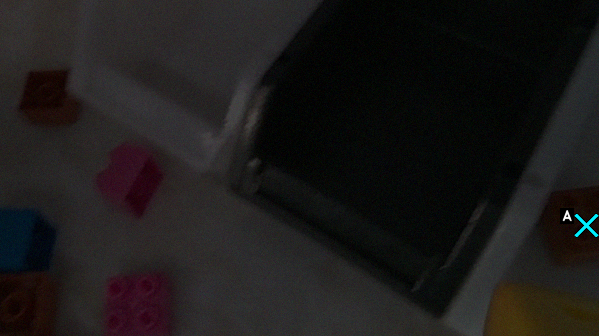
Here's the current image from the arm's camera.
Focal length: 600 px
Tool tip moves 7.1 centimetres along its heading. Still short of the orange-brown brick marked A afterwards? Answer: Yes.
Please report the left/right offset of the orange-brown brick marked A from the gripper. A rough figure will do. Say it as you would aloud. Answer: Right: seventeen centimetres.
